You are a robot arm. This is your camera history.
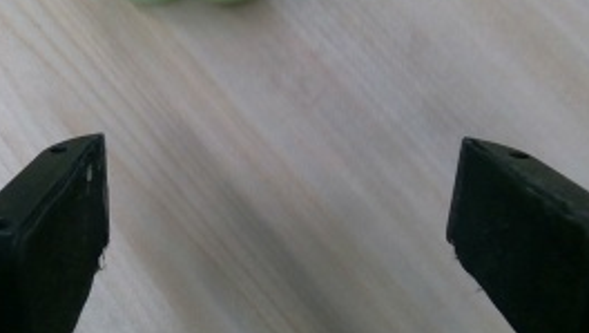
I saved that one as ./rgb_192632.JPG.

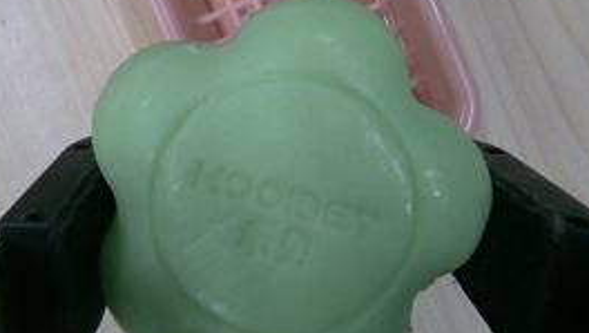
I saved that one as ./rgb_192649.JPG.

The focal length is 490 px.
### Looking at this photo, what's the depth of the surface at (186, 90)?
0.068 m

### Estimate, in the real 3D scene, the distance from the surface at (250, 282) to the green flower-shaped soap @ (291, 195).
0.014 m

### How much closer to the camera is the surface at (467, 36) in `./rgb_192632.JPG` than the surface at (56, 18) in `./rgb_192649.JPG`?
0.029 m

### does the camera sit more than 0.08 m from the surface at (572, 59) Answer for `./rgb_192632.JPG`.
yes

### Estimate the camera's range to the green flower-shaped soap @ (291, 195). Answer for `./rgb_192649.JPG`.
0.069 m

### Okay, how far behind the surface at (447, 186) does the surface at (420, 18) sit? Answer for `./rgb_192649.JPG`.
0.087 m

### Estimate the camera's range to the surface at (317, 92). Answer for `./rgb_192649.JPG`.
0.066 m

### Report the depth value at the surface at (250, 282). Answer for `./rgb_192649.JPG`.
0.071 m

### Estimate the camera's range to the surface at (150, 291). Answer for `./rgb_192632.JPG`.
0.128 m

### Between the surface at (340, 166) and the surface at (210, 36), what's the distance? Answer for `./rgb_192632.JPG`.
0.051 m

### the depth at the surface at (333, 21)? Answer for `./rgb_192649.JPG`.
0.069 m

